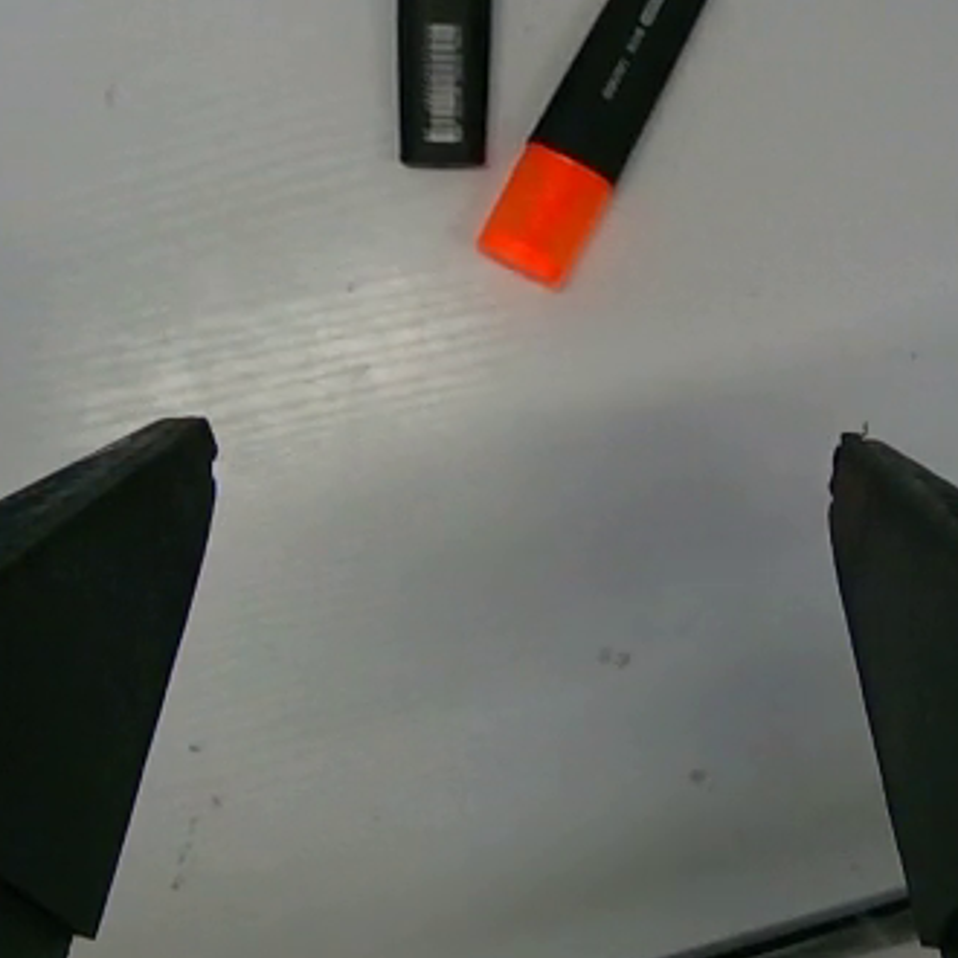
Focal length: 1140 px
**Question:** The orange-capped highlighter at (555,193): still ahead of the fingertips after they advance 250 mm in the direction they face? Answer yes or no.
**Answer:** no

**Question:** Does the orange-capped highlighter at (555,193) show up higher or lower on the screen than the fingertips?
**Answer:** higher

